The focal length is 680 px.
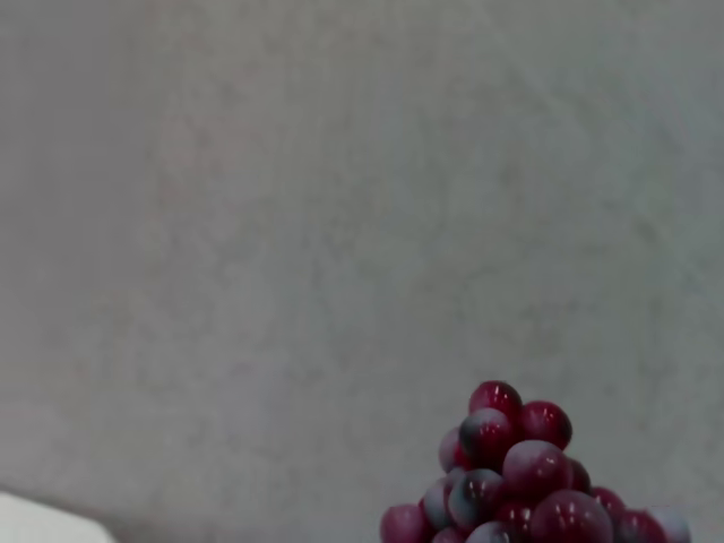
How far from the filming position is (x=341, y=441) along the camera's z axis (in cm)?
53.2

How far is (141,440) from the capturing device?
59.4cm

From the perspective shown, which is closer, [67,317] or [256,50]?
[256,50]

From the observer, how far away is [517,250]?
1.577ft

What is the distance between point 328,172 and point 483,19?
0.15 m

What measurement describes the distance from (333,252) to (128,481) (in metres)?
0.28

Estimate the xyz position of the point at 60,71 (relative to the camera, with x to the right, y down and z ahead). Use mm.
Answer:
(-265, -173, 594)

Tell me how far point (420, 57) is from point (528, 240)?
15.4 cm

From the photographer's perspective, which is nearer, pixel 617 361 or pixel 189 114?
pixel 617 361

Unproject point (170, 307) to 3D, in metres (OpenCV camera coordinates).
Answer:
(-0.167, 0.029, 0.576)

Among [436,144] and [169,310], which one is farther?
[169,310]

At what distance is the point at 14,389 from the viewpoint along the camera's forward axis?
0.64 meters

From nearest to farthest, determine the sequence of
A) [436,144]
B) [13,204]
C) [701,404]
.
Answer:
1. [701,404]
2. [436,144]
3. [13,204]

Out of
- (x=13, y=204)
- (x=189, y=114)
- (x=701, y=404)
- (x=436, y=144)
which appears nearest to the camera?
(x=701, y=404)

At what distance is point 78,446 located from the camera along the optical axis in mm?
617

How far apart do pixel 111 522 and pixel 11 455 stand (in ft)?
0.39

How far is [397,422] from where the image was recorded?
0.52m

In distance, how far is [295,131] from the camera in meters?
0.53

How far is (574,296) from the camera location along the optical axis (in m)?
0.47

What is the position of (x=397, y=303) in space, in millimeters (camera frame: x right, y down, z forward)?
(21, 23, 516)

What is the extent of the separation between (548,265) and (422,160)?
11.8 centimetres

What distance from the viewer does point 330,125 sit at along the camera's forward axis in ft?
1.70

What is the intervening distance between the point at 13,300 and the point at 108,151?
6.72 inches
